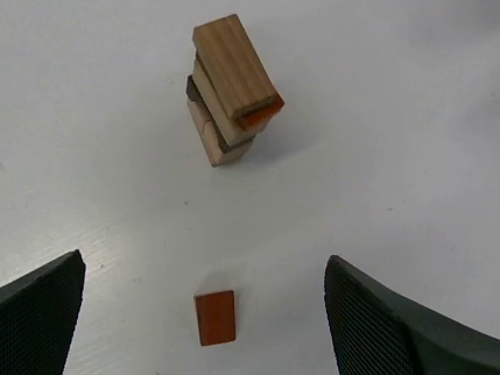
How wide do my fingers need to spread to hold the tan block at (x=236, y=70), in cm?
3.2 centimeters

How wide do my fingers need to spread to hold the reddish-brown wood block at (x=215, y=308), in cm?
2.9 centimeters

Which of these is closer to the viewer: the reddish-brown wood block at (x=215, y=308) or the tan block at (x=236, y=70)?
The tan block

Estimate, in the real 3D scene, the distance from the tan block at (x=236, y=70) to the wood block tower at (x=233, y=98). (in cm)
1.8 centimeters

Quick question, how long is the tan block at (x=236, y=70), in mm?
60 millimeters

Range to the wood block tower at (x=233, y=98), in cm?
27.3 centimeters

